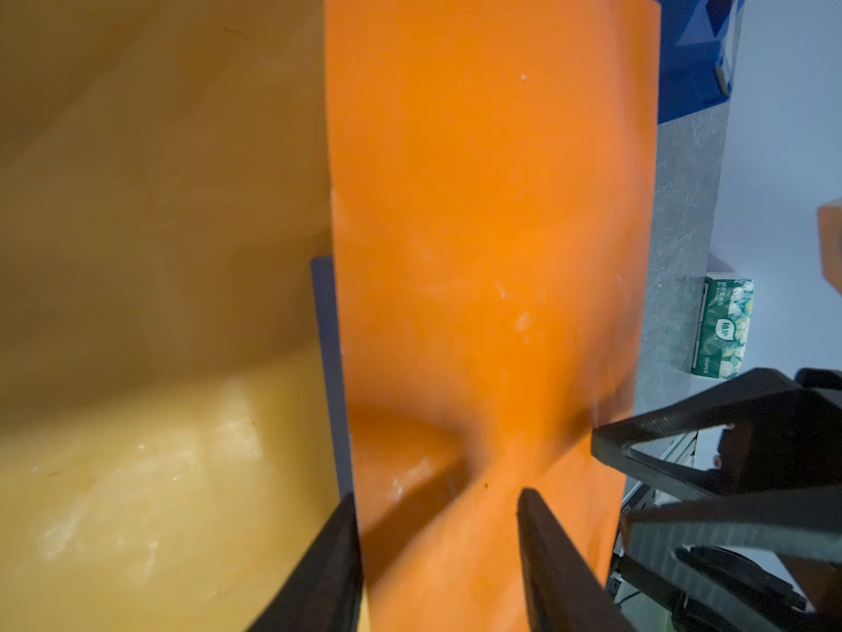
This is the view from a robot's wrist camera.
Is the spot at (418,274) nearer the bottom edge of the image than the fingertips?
no
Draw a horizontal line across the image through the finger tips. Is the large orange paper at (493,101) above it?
yes
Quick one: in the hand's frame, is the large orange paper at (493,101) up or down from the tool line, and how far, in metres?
up 0.091 m
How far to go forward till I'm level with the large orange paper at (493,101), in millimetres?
about 36 mm
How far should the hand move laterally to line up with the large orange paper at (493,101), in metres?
right 0.015 m
